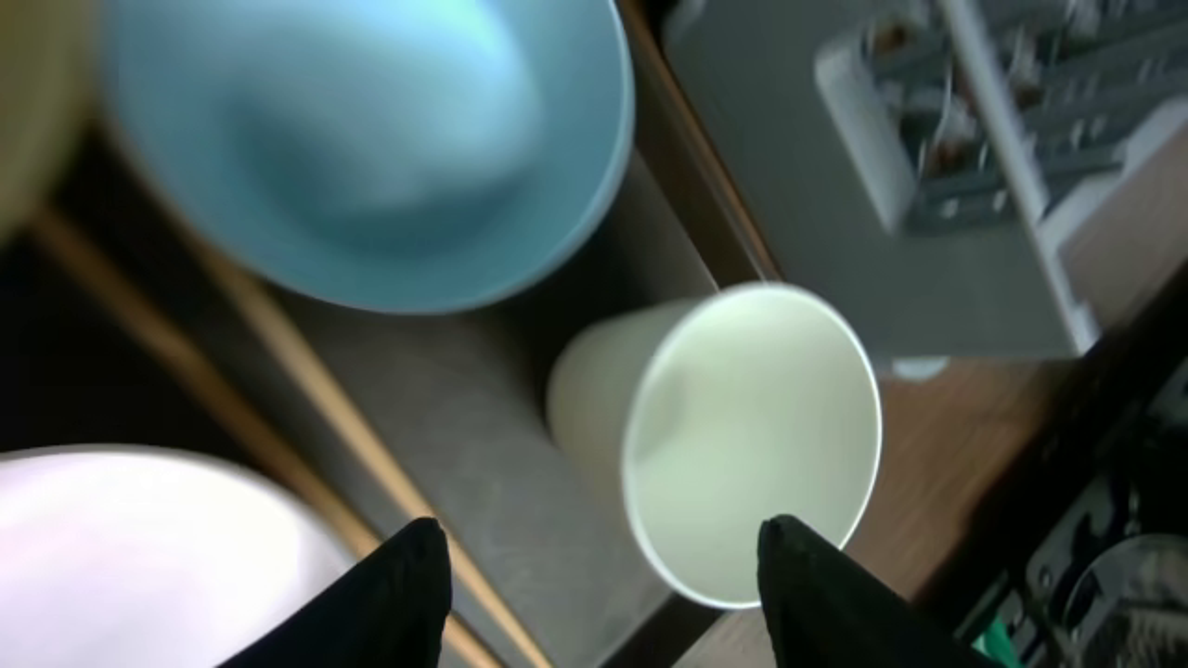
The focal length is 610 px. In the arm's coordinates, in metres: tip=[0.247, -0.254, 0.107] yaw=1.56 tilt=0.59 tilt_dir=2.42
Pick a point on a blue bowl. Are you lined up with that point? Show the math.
Blue bowl: at (390, 244)
Spot straight below the gripper: (458, 429)
Offset right in the image: about -0.023 m
Offset up in the image: about 0.059 m
Image right, in the arm's axes = (cos(yaw), sin(yaw)) = (cos(1.56), sin(1.56)) = (0.011, 1.000)
Image up, in the arm's axes = (-sin(yaw), cos(yaw)) = (-1.000, 0.011)
Move = offset right * image right + offset up * image up = -0.023 * (0.011, 1.000) + 0.059 * (-1.000, 0.011) = (-0.059, -0.022) m
Goal = tip + move = (0.247, -0.254) + (-0.059, -0.022) = (0.188, -0.276) m
Distance to move = sqrt((-0.059)^2 + (-0.022)^2) = 0.063 m
Lined up (within 0.02 m)? 0.063 >= 0.02, so no
